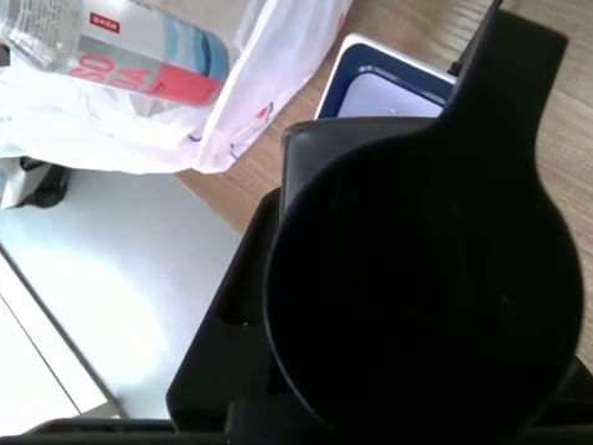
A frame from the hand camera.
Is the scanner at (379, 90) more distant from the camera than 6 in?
Yes.

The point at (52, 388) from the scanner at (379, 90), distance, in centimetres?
About 208.0 cm apart.

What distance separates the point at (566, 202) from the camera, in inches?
8.2 in, roughly.

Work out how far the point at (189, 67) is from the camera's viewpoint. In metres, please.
Its depth is about 0.266 m.

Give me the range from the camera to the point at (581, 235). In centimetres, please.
Roughly 20.6 cm from the viewpoint.

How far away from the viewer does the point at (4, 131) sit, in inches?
Close to 10.3 in.

